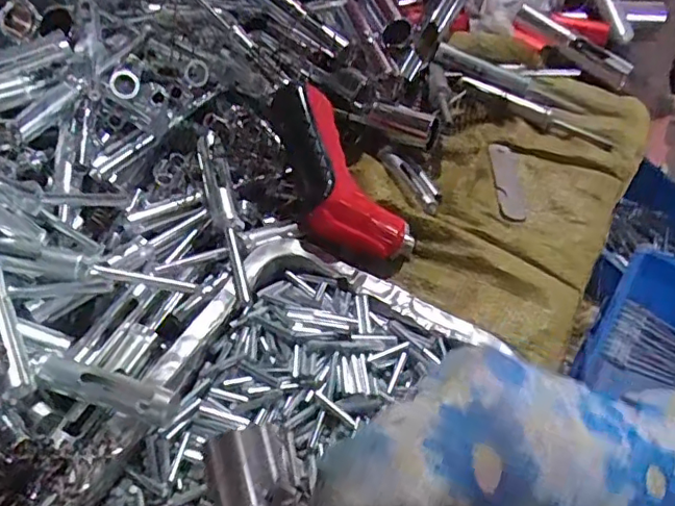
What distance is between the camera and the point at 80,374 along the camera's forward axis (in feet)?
0.97

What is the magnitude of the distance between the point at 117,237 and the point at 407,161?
0.23 meters

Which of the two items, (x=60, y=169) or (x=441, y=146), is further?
(x=441, y=146)

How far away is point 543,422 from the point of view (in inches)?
6.51

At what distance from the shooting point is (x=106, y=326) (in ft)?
1.13

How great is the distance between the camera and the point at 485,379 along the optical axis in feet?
0.56

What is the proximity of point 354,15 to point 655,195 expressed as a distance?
3.128 ft

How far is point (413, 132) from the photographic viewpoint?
1.508 ft

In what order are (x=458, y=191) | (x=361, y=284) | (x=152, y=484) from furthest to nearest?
(x=458, y=191) > (x=361, y=284) > (x=152, y=484)

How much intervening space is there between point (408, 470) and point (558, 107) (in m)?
0.45

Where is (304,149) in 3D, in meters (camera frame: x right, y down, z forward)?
(-0.022, -0.069, 0.395)

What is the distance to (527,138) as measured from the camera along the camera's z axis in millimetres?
503

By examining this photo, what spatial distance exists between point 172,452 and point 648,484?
22.5 centimetres

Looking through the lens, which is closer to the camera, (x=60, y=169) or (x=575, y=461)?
(x=575, y=461)

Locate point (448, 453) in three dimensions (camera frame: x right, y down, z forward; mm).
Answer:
(30, 54, 159)

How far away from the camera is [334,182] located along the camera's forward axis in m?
0.38

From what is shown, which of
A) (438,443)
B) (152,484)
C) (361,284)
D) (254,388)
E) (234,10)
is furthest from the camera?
(234,10)

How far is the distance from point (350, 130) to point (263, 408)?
0.24 metres

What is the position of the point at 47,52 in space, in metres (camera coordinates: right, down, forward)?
(-0.195, -0.135, 0.397)

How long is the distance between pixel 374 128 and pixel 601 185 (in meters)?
0.18

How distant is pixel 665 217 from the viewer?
1.22 metres

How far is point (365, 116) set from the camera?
0.47 meters

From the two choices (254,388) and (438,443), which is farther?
(254,388)
